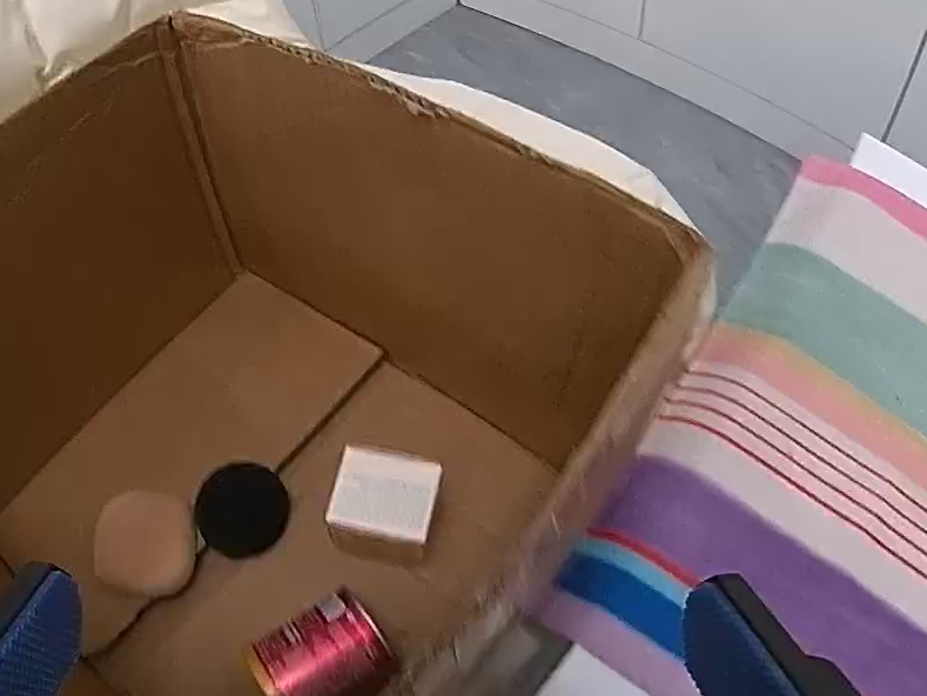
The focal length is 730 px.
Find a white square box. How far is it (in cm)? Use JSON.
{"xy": [385, 502], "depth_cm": 35.9}
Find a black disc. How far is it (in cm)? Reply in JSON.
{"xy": [241, 510], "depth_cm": 40.1}
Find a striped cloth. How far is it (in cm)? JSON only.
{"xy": [902, 449], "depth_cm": 34.5}
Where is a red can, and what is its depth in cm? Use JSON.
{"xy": [323, 657], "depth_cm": 31.9}
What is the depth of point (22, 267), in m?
0.356
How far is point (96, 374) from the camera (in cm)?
44.8
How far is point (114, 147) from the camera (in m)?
0.365
